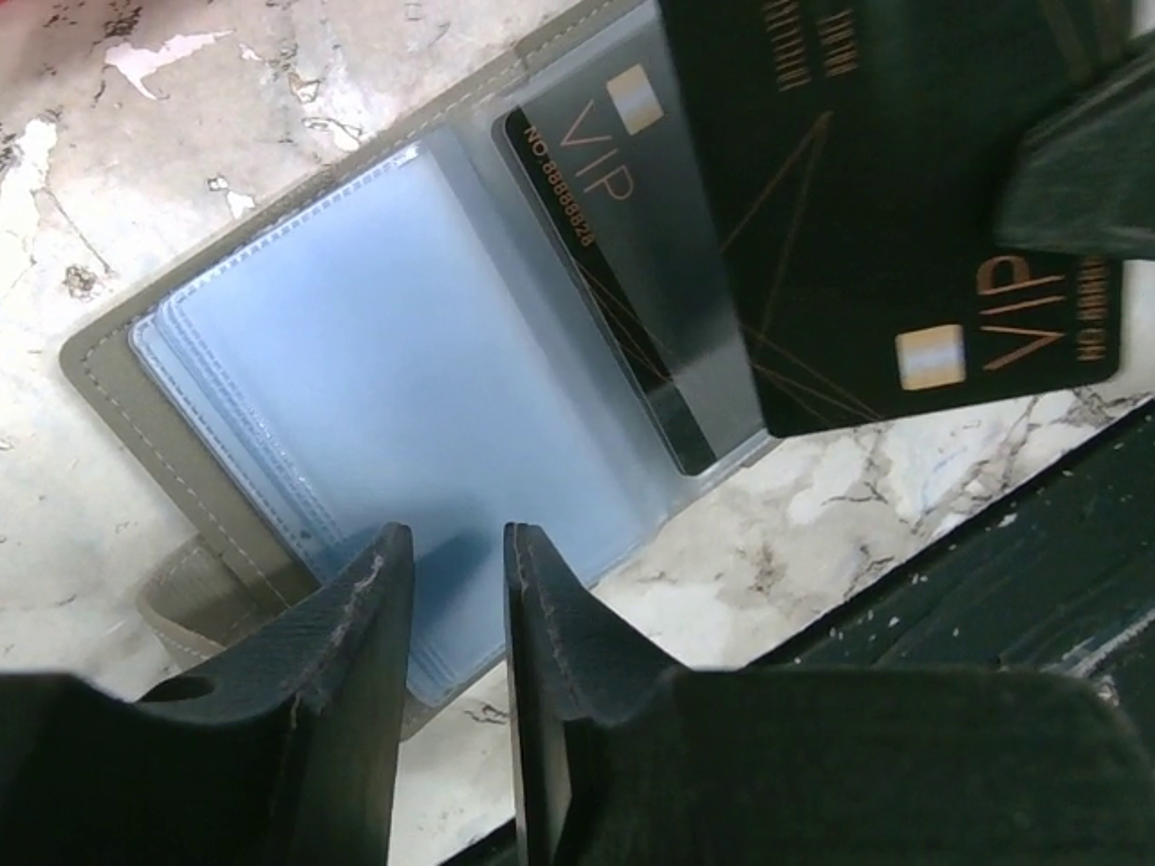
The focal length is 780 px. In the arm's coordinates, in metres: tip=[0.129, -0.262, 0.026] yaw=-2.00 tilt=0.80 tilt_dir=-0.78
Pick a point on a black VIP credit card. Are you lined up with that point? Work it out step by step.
Black VIP credit card: at (867, 103)
Where the gripper would land if lowered vertically: (444, 526)
Error right in the picture ≈ 0.043 m
Error up in the picture ≈ 0.070 m
Picture right, in the arm's axes = (cos(yaw), sin(yaw)) = (cos(-2.00), sin(-2.00)) = (-0.416, -0.909)
Picture up, in the arm's axes = (-sin(yaw), cos(yaw)) = (0.909, -0.416)
Move = error right × picture right + error up × picture up = 0.043 × (-0.416, -0.909) + 0.070 × (0.909, -0.416) = (0.046, -0.068) m
Target = tip + move = (0.129, -0.262) + (0.046, -0.068) = (0.175, -0.330) m
Distance to move = √(0.046² + (-0.068)²) = 0.082 m
Lined up (within 0.02 m)? 0.082 ≥ 0.02, so no
